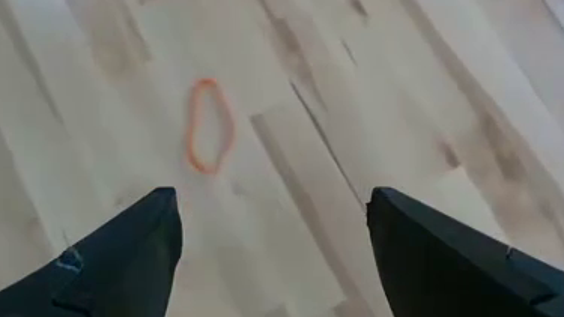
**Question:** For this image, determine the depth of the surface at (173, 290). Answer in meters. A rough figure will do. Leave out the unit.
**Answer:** 0.36

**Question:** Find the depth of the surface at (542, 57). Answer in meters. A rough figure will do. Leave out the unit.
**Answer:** 0.42

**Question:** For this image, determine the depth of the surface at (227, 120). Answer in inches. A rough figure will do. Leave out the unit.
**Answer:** 15

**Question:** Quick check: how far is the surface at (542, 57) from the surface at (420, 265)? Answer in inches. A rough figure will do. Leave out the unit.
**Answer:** 16

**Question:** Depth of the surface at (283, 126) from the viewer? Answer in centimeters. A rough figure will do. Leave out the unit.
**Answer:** 39

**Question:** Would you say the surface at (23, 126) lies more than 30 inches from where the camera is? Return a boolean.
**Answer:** False

